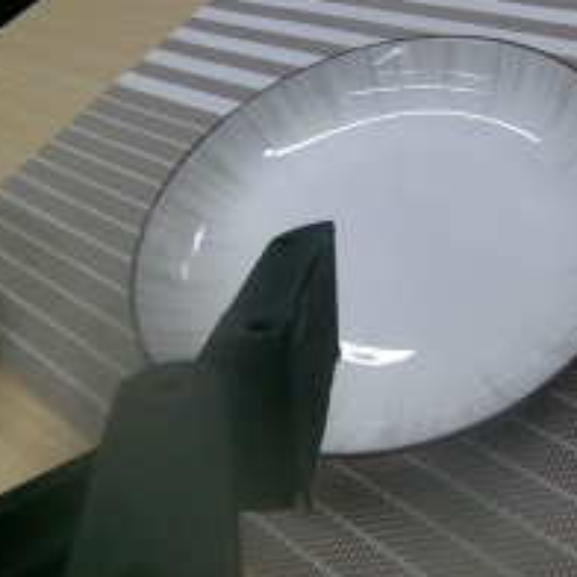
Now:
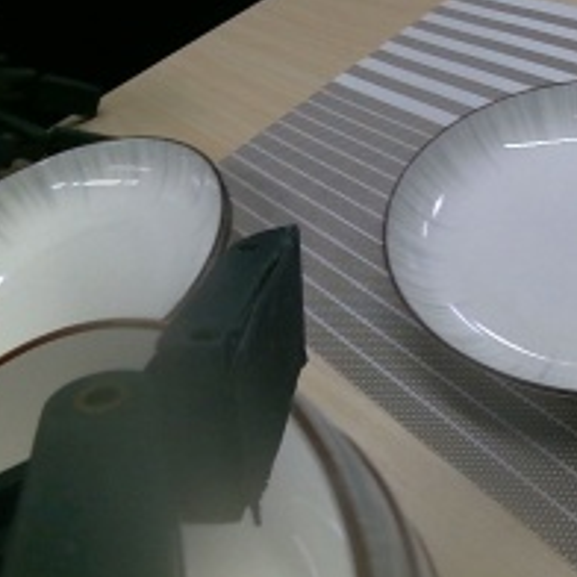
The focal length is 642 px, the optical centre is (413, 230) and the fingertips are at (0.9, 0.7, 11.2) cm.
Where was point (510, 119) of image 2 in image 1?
[294, 102]
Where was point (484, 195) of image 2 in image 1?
[272, 200]
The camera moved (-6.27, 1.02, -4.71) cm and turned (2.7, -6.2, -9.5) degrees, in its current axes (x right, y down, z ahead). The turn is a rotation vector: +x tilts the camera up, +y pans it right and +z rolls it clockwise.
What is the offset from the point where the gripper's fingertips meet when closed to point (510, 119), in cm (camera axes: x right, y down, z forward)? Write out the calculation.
Match in image 1: (294, 102)
Lens distortion: small
Corrected for the turn = (294, 102) rotated by (-2.7, 6.2, 9.5) degrees = (385, 123)
Disparity in x = 385 - 510 = -125 px
Pixels from centre = 385 - 413 = -28 px
Depth = (focal length × move right - pixels from centre × move ahead) / disparity = (642 × (-6.27) - (-28) × (-4.71)) / (-125) = (-4025.34 - 131.88) / (-125) = -4157.22 / (-125) = 33.3 cm
Right of the camera = (x - centre x) × depth / focal length = (510 - 413) × 33.3 / 642 = 5.0 cm
Down from the camera = (y - centre y) × depth / focal length = (119 - 230) × 33.3 / 642 = -5.8 cm
From the fingertips = (right, down, depth) - fingertips = (5.0, -5.8, 33.3) - (0.9, 0.7, 11.2) = (4.1, -6.5, 22.1) cm
If I closed now, would that point be between the fingertips? no
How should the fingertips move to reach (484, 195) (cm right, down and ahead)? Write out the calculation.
Match in image 1: (272, 200)
Lens distortion: small
Corrected for the turn = (272, 200) rotated by (-2.7, 6.2, 9.5) degrees = (348, 214)
Disparity in x = 348 - 484 = -136 px
Pixels from centre = 348 - 413 = -65 px
Depth = (focal length × move right - pixels from centre × move ahead) / disparity = (642 × (-6.27) - (-65) × (-4.71)) / (-136) = (-4025.34 - 306.15) / (-136) = -4331.49 / (-136) = 31.8 cm
Right of the camera = (x - centre x) × depth / focal length = (484 - 413) × 31.8 / 642 = 3.5 cm
Down from the camera = (y - centre y) × depth / focal length = (195 - 230) × 31.8 / 642 = -1.7 cm
From the fingertips = (right, down, depth) - fingertips = (3.5, -1.7, 31.8) - (0.9, 0.7, 11.2) = (2.6, -2.4, 20.6) cm
If I closed now, would that point be between the fingertips? no
